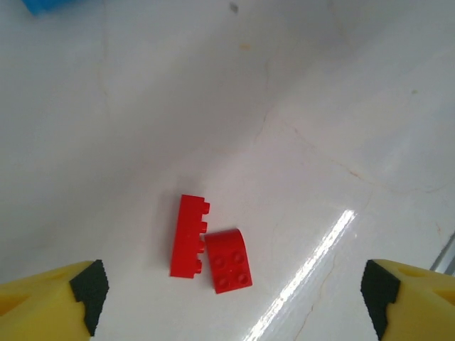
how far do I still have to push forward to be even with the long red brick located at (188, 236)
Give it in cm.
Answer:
10.5 cm
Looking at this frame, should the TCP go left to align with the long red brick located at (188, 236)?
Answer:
Yes
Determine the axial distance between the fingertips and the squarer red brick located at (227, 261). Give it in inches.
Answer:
4.1 in
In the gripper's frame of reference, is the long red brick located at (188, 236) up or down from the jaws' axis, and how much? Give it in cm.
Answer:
Down: 6.9 cm
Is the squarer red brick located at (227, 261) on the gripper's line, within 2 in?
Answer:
No
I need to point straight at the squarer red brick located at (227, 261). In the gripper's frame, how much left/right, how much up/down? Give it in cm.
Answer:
Left: 0.2 cm / down: 9.5 cm
